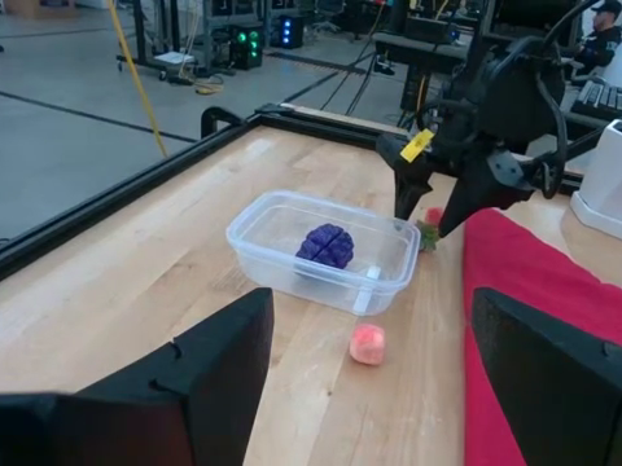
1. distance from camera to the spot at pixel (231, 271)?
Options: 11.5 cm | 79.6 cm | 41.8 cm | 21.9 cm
41.8 cm
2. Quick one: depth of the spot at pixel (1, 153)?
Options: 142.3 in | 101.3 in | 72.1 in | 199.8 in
101.3 in
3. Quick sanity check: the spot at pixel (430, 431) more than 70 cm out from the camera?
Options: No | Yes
No
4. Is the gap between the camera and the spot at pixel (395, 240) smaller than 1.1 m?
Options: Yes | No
Yes
